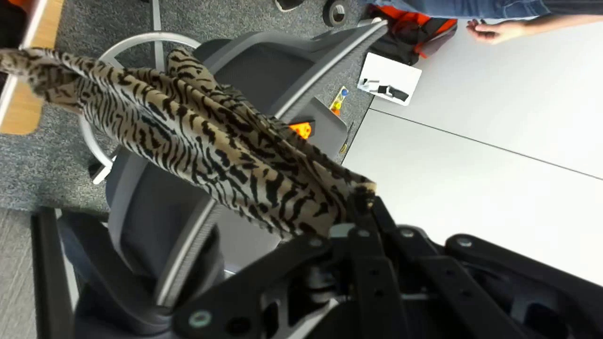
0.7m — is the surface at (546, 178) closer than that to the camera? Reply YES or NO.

NO.

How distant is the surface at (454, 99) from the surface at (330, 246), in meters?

1.869m.

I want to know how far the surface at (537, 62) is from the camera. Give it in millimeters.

1515mm.

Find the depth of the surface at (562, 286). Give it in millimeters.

97mm.

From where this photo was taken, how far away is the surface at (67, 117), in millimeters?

1109mm.

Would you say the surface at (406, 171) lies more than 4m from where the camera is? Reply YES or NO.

NO.

